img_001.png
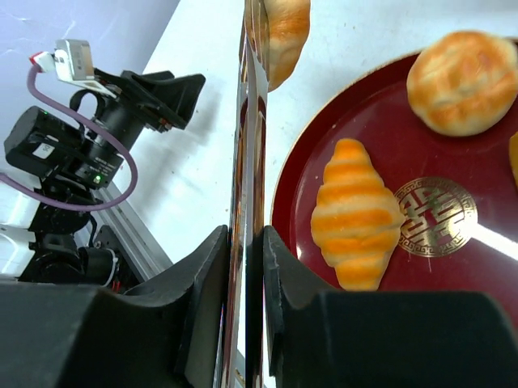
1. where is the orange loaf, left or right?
right
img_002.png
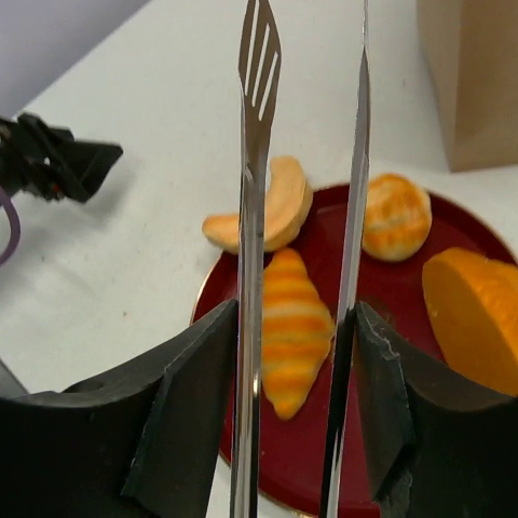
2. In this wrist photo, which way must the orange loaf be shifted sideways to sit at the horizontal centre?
left
